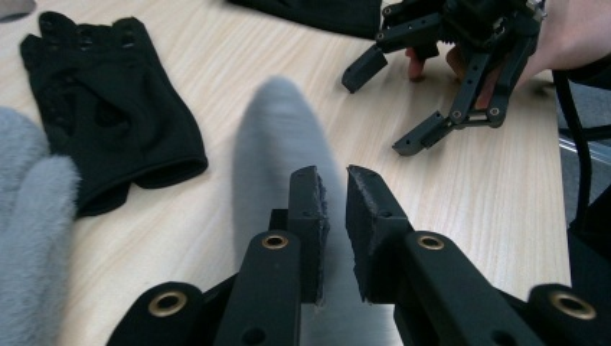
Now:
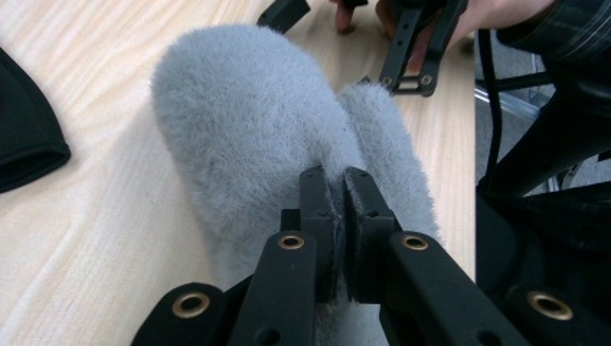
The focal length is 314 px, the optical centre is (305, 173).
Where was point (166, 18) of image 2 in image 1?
[284, 64]
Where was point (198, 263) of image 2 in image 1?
hidden
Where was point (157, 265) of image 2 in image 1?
hidden
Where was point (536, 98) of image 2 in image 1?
out of view
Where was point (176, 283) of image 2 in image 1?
hidden
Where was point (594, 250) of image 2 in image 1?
out of view
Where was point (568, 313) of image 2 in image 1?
on the gripper
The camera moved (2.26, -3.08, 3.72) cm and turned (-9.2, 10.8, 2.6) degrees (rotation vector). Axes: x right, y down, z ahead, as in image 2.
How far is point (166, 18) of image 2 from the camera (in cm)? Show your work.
Same point in image 1: (284, 64)
Lens distortion: small
Corrected for the turn = (284, 64) rotated by (9.2, -10.8, -2.6) degrees = (212, 1)
Disparity in x = 212 - 166 = 46 px
Pixels from centre = 212 - 305 = -93 px
Depth = (focal length · move right - pixels from centre · move ahead) / disparity = (314 · 2.26 - (-93) · 3.72) / 46 = (709.64 - (-345.96)) / 46 = 1055.6 / 46 = 22.9 cm
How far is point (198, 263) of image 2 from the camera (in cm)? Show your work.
Same point in image 1: hidden, so can't triangulate
Estimated depth ≈ 16.2 cm
